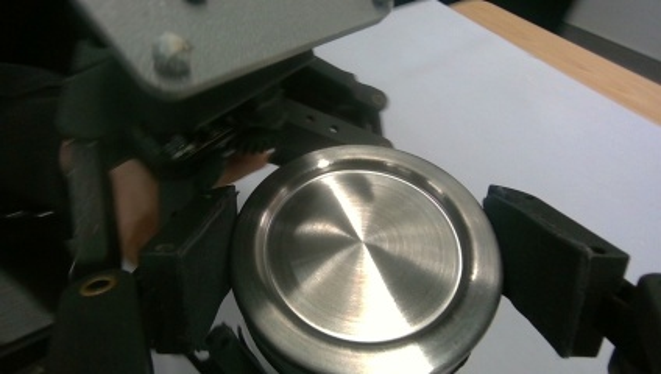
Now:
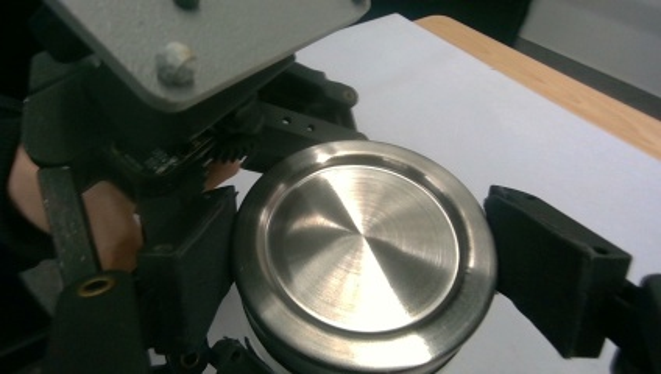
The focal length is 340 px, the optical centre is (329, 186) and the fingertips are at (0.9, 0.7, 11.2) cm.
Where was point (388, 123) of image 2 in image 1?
[420, 111]
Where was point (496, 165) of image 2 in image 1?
[534, 162]
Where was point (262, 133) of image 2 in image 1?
[284, 129]
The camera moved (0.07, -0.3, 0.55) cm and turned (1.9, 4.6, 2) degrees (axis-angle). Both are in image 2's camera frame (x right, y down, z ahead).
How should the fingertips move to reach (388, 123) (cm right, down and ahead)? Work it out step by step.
Same point in image 1: (420, 111)
Lens distortion: small
Corrected for the turn = (420, 111) rotated by (-1.9, -4.6, -2) degrees = (388, 121)
Parallax in y = 121 − 123 = -2 px, too small to triangulate
Depth ≈ 36.3 cm
Right of the camera = (x − centre x) × depth ÷ focal length = (388 − 329) × 36.3 ÷ 340 = 6.3 cm
Down from the camera = (y − centre y) × depth ÷ focal length = (123 − 186) × 36.3 ÷ 340 = -6.7 cm
From the fingertips = (right, down, depth) − fingertips = (6.3, -6.7, 36.3) − (0.9, 0.7, 11.2) = (5.4, -7.4, 25.1) cm
Between the fingers? no
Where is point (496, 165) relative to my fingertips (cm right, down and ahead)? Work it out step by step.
Same point in image 1: (534, 162)
Lens distortion: small
Corrected for the turn = (534, 162) rotated by (-1.9, -4.6, -2) degrees = (497, 168)
Parallax in y = 168 − 165 = 3 px, too small to triangulate
Depth ≈ 31.8 cm
Right of the camera = (x − centre x) × depth ÷ focal length = (496 − 329) × 31.8 ÷ 340 = 15.6 cm
Down from the camera = (y − centre y) × depth ÷ focal length = (165 − 186) × 31.8 ÷ 340 = -2.0 cm
From the fingertips = (right, down, depth) − fingertips = (15.6, -2.0, 31.8) − (0.9, 0.7, 11.2) = (14.7, -2.7, 20.6) cm
Between the fingers? no
